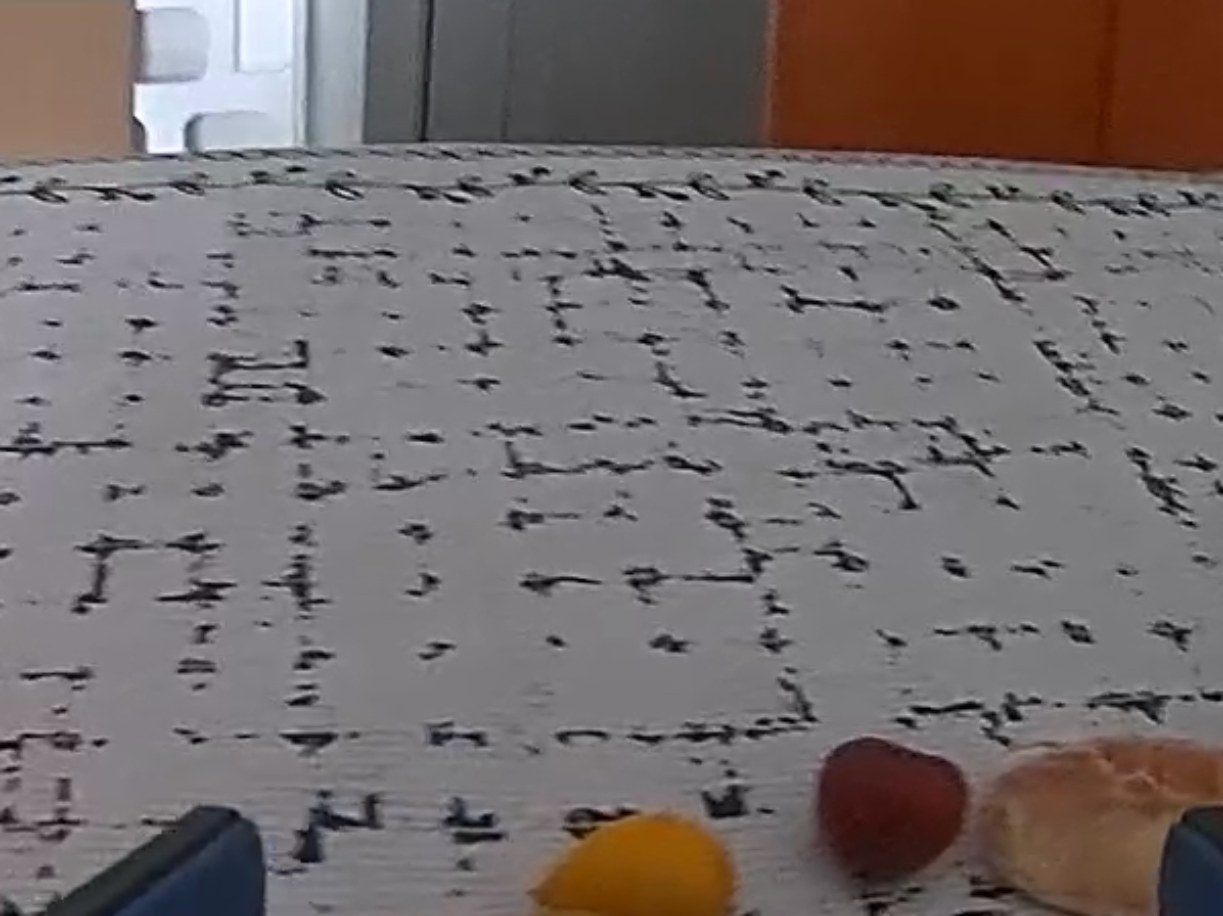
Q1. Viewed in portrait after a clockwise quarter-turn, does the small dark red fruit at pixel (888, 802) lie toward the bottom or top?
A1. Bottom.

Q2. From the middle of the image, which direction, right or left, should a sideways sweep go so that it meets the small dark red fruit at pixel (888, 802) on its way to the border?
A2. Right.

